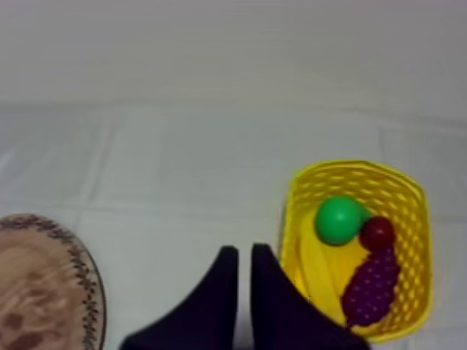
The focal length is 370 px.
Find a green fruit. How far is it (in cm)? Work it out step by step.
Pixel: (339, 219)
Opposite edges: (322, 240), (355, 198)
Apparent size = sqrt((355 - 322)^2 + (240 - 198)^2) = 53 px
Actual size: about 6.7 cm
Distance from the camera = focal length * actual size / apparent size = 370 * 6.7 / 53 = 46.8 cm
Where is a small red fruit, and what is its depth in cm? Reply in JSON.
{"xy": [377, 234], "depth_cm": 45.0}
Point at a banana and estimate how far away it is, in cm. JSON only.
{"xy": [320, 272], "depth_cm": 44.5}
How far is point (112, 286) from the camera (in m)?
0.441
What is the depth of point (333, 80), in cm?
57.0
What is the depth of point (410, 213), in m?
0.442
